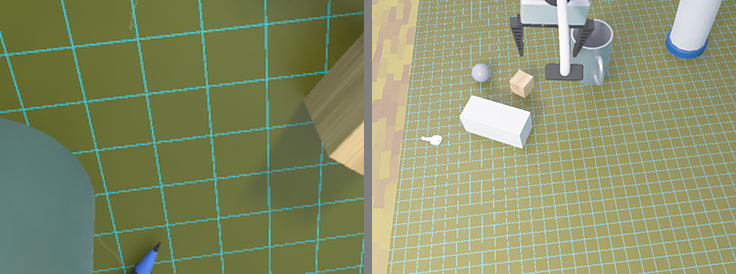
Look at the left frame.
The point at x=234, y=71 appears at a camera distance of 22 centimetres.
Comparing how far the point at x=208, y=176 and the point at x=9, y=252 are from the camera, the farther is the point at x=208, y=176.
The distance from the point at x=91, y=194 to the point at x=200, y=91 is 6 centimetres.
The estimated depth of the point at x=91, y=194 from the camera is 24 centimetres.
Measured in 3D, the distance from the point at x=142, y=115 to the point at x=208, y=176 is 4 centimetres.
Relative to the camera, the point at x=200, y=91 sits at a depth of 22 centimetres.
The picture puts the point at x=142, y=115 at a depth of 23 centimetres.
